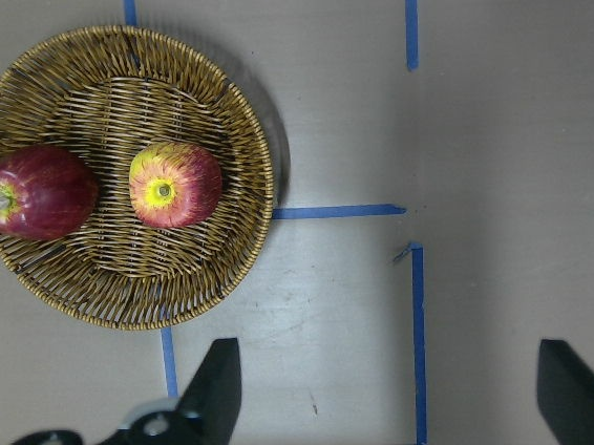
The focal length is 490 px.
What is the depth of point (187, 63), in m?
0.389
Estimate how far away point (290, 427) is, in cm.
47.1
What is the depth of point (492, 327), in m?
0.448
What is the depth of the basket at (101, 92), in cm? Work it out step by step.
True span: about 24.7 cm
Edges: (136, 28), (136, 329)
Span in pixels = 329 - 28 = 301 px
Distance from the camera = focal length * true span / span in pixels = 490 * 24.7 / 301 = 40.2 cm
